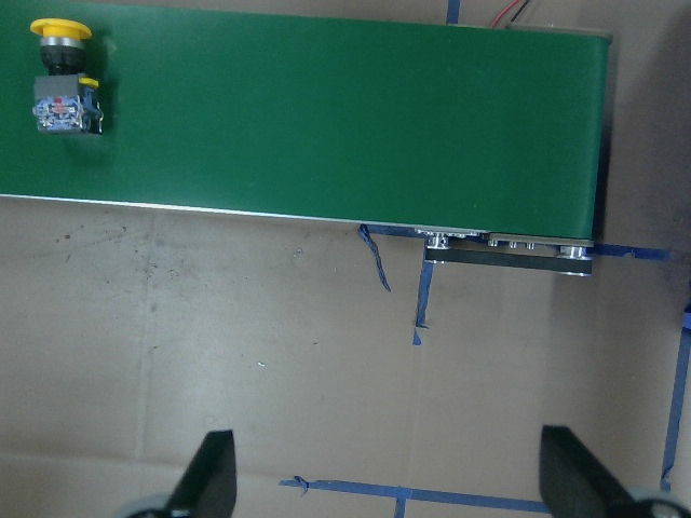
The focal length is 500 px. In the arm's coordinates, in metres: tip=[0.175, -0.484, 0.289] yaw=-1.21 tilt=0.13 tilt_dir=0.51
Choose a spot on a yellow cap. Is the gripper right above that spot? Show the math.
Yellow cap: at (46, 27)
Where the gripper would land: (369, 327)
Gap right in the picture ≈ -0.232 m
Gap up in the picture ≈ 0.236 m
Picture right, in the arm's axes = (cos(yaw), sin(yaw)) = (cos(-1.21), sin(-1.21)) = (0.353, -0.936)
Picture up, in the arm's axes = (-sin(yaw), cos(yaw)) = (0.936, 0.353)
Move = gap right * picture right + gap up * picture up = -0.232 * (0.353, -0.936) + 0.236 * (0.936, 0.353) = (0.139, 0.300) m
Target = tip + move = (0.175, -0.484) + (0.139, 0.300) = (0.314, -0.184) m
Distance to move = sqrt(0.139^2 + 0.300^2) = 0.331 m
Lined up (within 0.02 m)? 0.331 >= 0.02, so no
